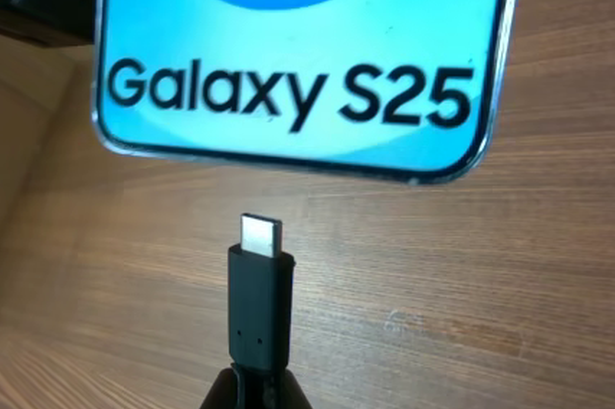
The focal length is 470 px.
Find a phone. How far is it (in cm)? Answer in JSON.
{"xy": [314, 66], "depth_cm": 7.6}
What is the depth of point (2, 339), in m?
0.685
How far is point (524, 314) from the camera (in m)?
0.298
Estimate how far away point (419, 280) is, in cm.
34.8
